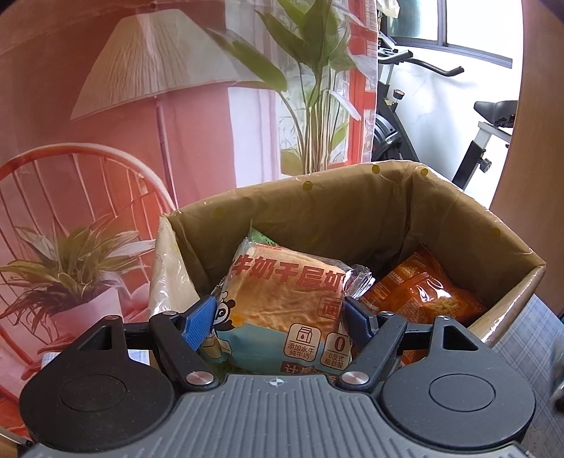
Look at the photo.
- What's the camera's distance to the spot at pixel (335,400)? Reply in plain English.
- In camera coordinates, the spot at pixel (335,400) has a depth of 2.1 in.
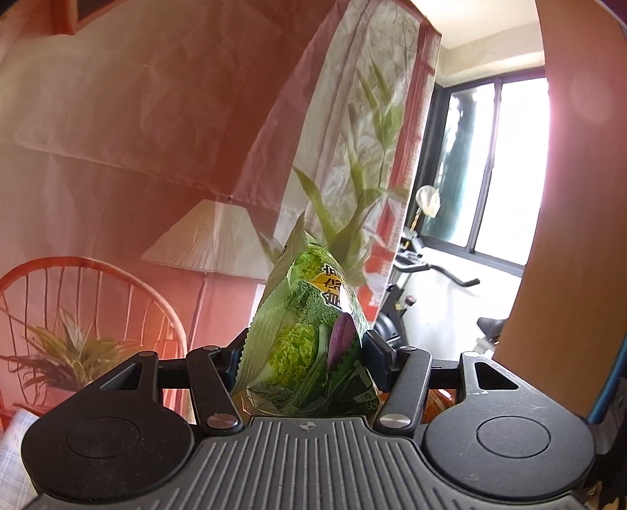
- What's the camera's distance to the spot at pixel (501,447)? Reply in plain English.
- In camera coordinates, the spot at pixel (501,447) has a depth of 1.7 in.
